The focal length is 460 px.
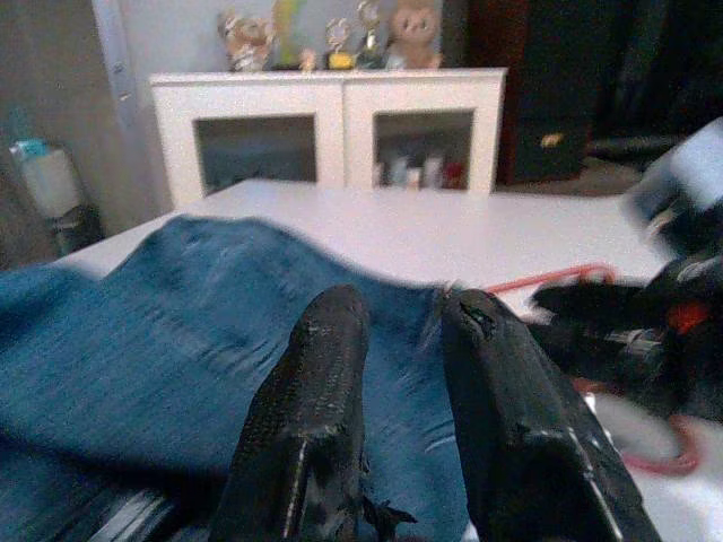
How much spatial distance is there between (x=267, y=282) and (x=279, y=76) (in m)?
0.730

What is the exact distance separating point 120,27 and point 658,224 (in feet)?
4.452

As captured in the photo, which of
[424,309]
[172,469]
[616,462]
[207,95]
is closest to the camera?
[616,462]

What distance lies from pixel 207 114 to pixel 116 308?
0.864 metres

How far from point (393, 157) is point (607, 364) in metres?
0.968

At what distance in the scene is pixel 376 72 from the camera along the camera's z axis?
3.139 ft

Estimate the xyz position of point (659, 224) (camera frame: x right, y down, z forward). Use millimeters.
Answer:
(108, -17, 165)

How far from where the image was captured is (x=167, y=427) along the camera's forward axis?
0.115 meters

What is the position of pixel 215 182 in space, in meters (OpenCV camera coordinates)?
(-0.307, -0.185, 0.963)

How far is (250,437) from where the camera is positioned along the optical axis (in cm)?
6.3

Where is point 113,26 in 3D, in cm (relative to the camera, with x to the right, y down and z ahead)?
(-62.4, -61.5, 115.2)

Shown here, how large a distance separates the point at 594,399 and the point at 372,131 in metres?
0.829

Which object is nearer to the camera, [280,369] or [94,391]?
[280,369]

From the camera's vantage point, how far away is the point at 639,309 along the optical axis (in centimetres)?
18.0

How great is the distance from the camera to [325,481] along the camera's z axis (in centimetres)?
6.1

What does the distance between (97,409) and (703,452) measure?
0.257 m

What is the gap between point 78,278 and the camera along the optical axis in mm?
132

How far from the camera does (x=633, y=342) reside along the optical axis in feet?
0.617

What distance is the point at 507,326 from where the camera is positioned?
0.251 feet

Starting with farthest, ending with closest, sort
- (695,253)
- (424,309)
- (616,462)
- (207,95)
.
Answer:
(207,95) → (424,309) → (695,253) → (616,462)

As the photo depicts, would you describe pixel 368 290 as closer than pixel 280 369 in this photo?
No

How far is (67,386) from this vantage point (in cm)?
11.3
